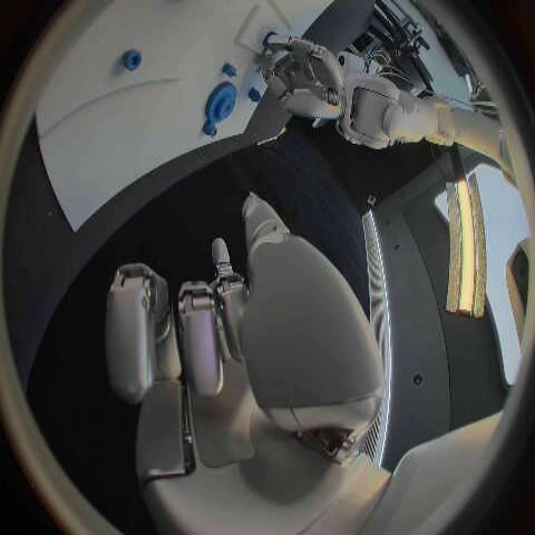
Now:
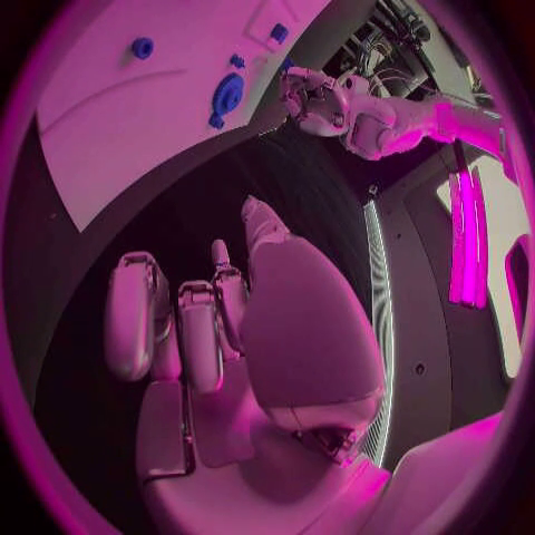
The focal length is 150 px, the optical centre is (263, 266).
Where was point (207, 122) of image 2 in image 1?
[201, 129]
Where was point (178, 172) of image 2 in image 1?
[174, 177]
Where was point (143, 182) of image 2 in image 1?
[138, 184]
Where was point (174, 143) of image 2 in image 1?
[168, 148]
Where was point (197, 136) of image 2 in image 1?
[192, 143]
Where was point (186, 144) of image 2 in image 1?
[181, 150]
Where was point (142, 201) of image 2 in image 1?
[137, 202]
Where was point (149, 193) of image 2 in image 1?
[145, 195]
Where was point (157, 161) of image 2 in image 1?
[152, 165]
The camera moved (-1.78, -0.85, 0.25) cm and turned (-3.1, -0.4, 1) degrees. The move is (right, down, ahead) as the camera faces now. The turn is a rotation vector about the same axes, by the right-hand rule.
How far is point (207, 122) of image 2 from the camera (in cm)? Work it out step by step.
Same point in image 1: (201, 129)
Lens distortion: too large to triangulate
Depth ≈ 19.7 cm
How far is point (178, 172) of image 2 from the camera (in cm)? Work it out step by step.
Same point in image 1: (174, 177)
Lens distortion: too large to triangulate
Depth ≈ 24.0 cm
